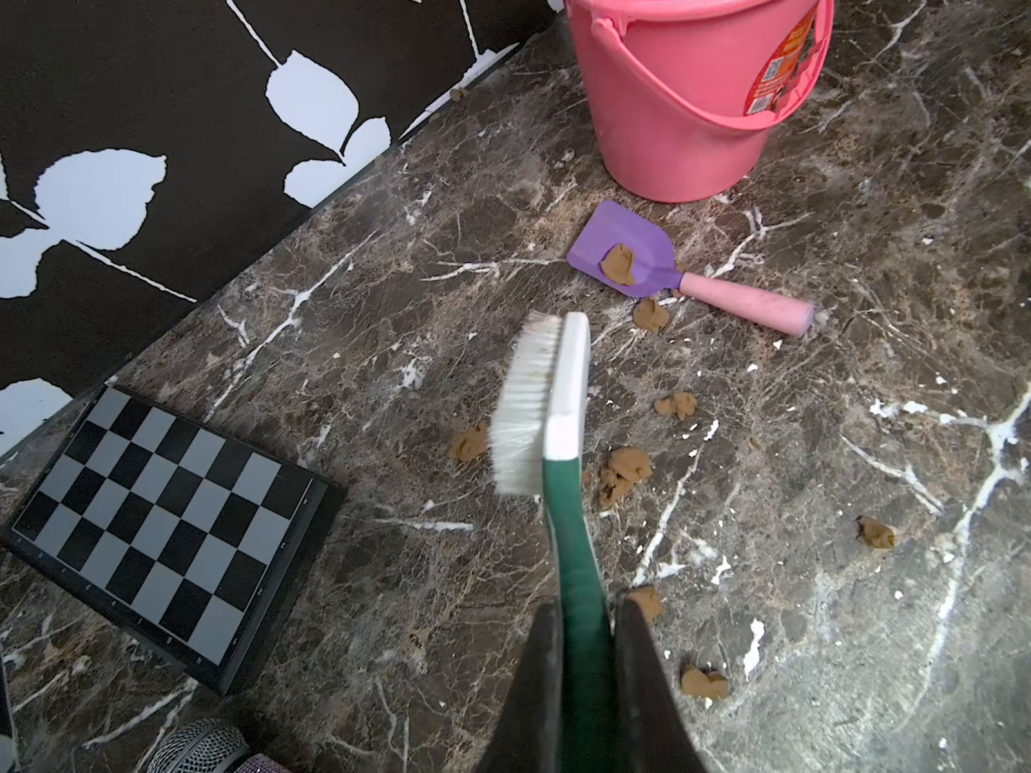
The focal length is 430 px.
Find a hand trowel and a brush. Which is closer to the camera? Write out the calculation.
Hand trowel: at (616, 227), depth ≈ 38.5 cm
Brush: at (539, 414), depth ≈ 13.2 cm
Comparison: 13.2 < 38.5
Closer to the camera: brush
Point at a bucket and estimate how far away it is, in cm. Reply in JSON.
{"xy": [689, 68], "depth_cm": 26.4}
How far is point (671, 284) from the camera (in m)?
0.371
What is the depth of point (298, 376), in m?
0.411
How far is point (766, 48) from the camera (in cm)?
26.9
